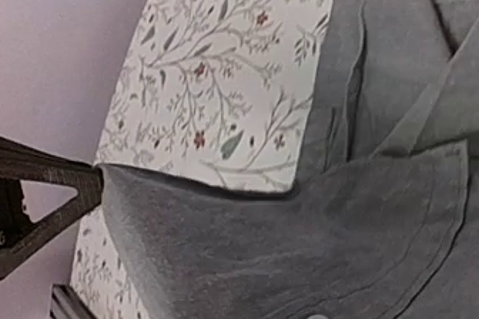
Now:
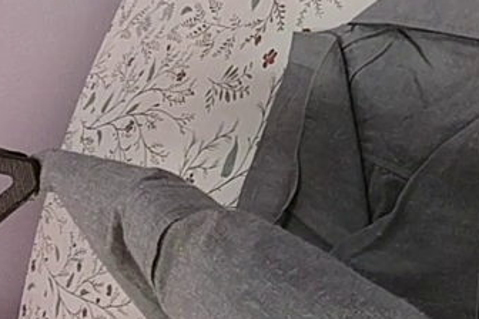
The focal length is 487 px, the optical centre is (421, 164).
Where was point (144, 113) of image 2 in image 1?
[218, 56]
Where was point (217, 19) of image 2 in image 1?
out of view
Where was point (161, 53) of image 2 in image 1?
out of view
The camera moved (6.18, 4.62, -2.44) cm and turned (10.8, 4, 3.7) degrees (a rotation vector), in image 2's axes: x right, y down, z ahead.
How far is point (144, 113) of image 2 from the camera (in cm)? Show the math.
Same point in image 1: (218, 56)
Lens distortion: too large to triangulate
Depth by eye ≈ 45.5 cm
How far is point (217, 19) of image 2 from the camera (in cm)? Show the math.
Same point in image 1: out of view, so can't triangulate
Depth by eye ≈ 44.9 cm
